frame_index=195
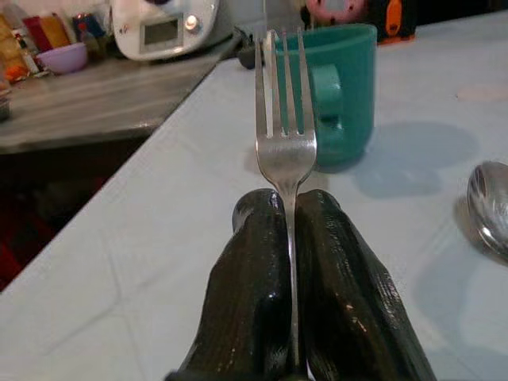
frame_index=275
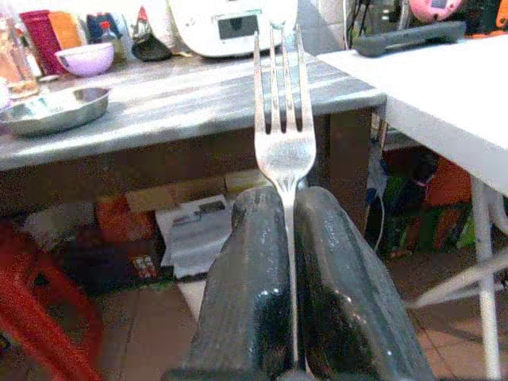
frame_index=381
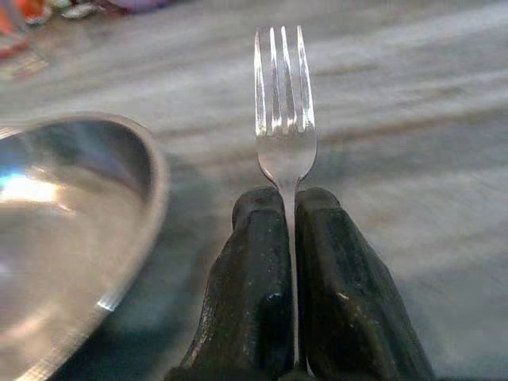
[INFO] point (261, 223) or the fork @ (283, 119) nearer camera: point (261, 223)
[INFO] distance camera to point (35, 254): 14.0 cm
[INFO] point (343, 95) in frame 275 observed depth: 41.1 cm
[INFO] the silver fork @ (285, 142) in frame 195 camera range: 12.0 cm
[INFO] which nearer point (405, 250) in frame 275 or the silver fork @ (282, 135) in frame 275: the silver fork @ (282, 135) in frame 275
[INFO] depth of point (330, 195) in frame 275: 8.9 cm
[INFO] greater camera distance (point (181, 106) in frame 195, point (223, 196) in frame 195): point (181, 106) in frame 195
